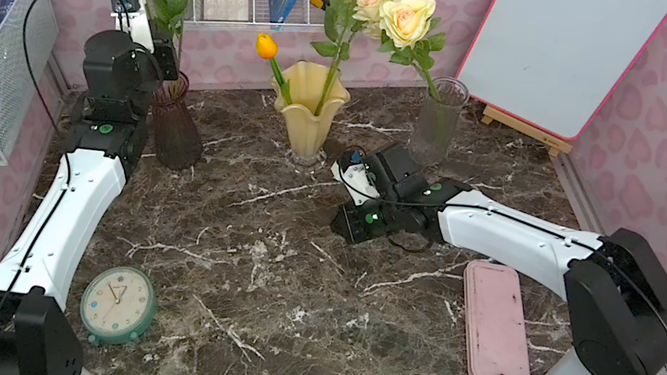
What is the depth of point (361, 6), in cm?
75.7
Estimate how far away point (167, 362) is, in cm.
83.4
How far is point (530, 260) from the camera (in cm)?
52.9
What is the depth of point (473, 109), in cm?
118.1
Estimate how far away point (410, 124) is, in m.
1.151
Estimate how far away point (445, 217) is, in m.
0.622
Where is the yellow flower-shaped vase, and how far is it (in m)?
(306, 127), 0.940 m
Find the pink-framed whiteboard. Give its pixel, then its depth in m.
(553, 43), 0.926 m
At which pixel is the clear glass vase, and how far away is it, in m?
(445, 96), 1.004 m
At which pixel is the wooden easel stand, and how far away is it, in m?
(554, 146), 1.080 m
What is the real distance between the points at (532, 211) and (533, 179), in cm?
8.6
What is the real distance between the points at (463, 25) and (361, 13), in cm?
48.4
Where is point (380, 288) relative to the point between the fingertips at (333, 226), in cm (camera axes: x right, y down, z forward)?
8.7, 11.6, 1.5
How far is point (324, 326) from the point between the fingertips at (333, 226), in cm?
17.0
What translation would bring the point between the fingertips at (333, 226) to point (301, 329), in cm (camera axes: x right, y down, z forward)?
-6.0, 17.1, -2.9
